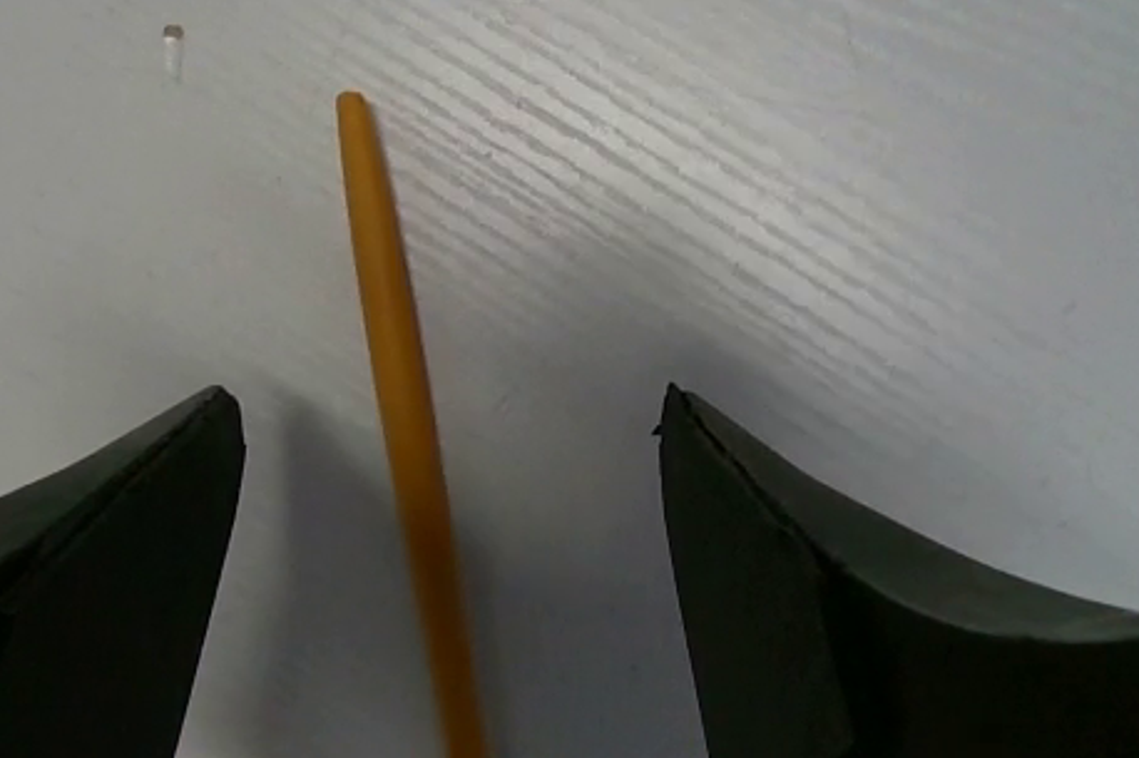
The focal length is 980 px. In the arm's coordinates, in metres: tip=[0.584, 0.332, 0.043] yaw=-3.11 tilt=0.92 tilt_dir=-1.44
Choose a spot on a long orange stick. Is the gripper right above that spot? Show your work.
Long orange stick: pixel (458, 707)
Spot straight below the gripper: (467, 400)
Offset right in the image ≈ -0.002 m
Offset up in the image ≈ -0.053 m
Image right, in the arm's axes = (cos(yaw), sin(yaw)) = (cos(-3.11), sin(-3.11)) = (-1.000, -0.032)
Image up, in the arm's axes = (-sin(yaw), cos(yaw)) = (0.032, -1.000)
Move = offset right × image right + offset up × image up = -0.002 × (-1.000, -0.032) + (-0.053) × (0.032, -1.000) = (0.000, 0.053) m
Goal = tip + move = (0.584, 0.332) + (0.000, 0.053) = (0.584, 0.385) m
Length of the move = √(0.000² + 0.053²) = 0.053 m
Lined up (within 0.02 m)? 0.053 ≥ 0.02, so no
